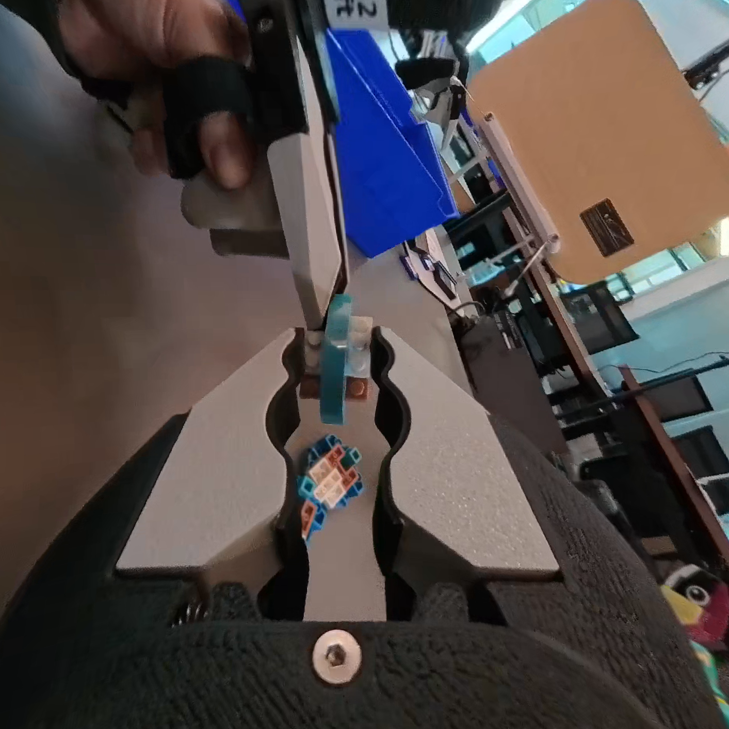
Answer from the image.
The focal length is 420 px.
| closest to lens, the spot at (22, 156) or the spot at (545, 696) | spot at (545, 696) |
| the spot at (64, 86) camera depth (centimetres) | 21.1 |
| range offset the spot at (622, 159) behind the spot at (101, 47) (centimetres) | 40.7 |
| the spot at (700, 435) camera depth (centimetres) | 222.9 |
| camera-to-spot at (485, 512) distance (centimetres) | 7.3 |
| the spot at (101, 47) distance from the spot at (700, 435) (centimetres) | 279.2 |
